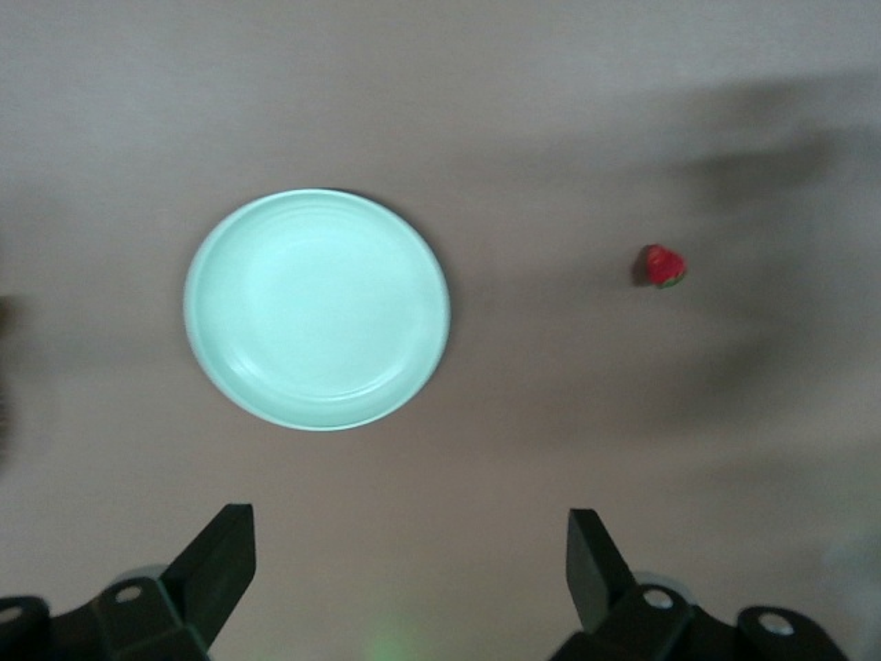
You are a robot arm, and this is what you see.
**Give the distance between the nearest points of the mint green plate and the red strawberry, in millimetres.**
174 millimeters

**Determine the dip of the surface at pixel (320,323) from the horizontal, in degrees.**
2°

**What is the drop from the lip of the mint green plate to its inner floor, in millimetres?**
22 millimeters

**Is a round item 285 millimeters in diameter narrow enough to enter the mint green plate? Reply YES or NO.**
NO

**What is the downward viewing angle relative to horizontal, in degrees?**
69°

